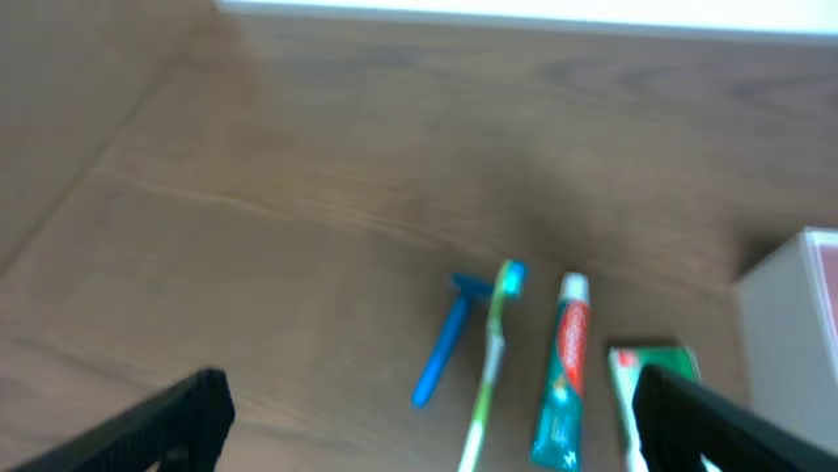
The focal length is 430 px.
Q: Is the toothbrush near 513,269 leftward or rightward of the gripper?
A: Right.
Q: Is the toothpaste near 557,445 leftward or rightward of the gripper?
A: Right.
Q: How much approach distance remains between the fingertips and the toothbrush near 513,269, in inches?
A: 9.8 inches.
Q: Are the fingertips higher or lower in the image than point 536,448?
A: Higher.
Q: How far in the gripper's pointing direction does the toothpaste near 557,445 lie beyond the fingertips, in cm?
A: 13.3 centimeters.
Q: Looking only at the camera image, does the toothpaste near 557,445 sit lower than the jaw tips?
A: Yes.
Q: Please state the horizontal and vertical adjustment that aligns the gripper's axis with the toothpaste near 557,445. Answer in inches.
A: 3.8 inches right; 7.6 inches down.
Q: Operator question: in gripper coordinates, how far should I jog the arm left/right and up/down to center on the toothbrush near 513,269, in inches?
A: 3.2 inches right; 4.6 inches down.
